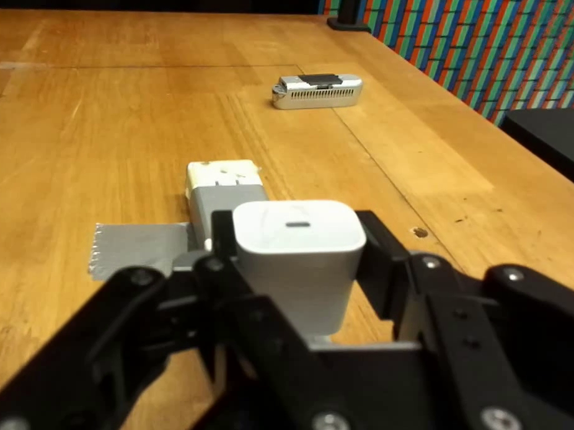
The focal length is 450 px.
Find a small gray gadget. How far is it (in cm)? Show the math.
Pixel: (303, 91)
Endpoints: (272, 92), (361, 89)
Size in the image = √((361 − 272)² + (92 − 89)²) = 89 px
True size ≈ 8.7 cm
Depth = focal length × true size ÷ size in the image = 450 × 8.7 ÷ 89 = 44.0 cm
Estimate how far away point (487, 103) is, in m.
1.037
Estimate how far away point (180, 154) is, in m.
0.354
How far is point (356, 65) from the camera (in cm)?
53.8
